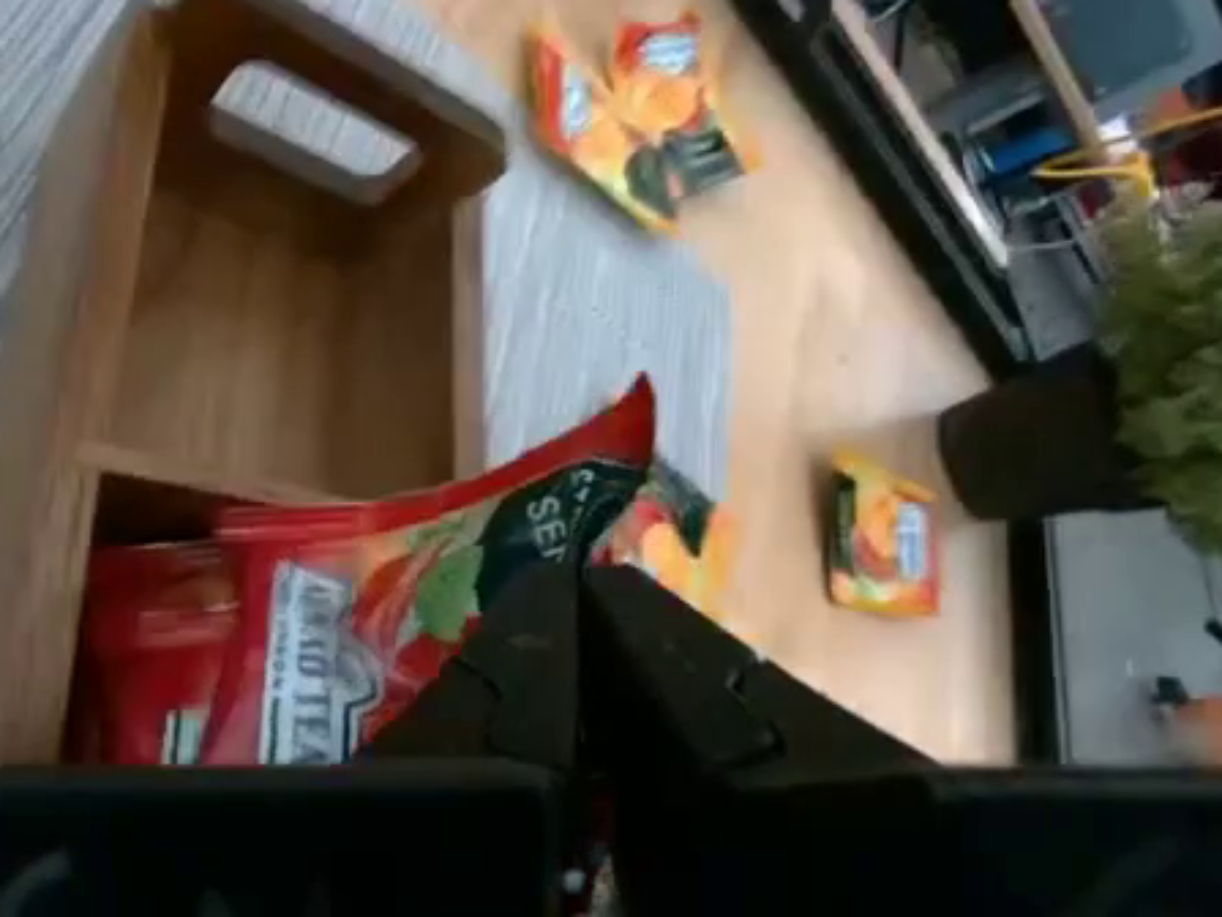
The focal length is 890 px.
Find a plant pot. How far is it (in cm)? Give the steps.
Pixel: (1037, 462)
Opposite edges: (949, 480), (1117, 425)
Size in the image = sqrt((1117 - 949)^2 + (480 - 425)^2) = 177 px
True size: about 8.1 cm
Depth = focal length * true size / size in the image = 890 * 8.1 / 177 = 40.7 cm
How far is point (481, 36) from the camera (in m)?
0.298
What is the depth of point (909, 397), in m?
0.457
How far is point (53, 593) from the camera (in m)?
0.111
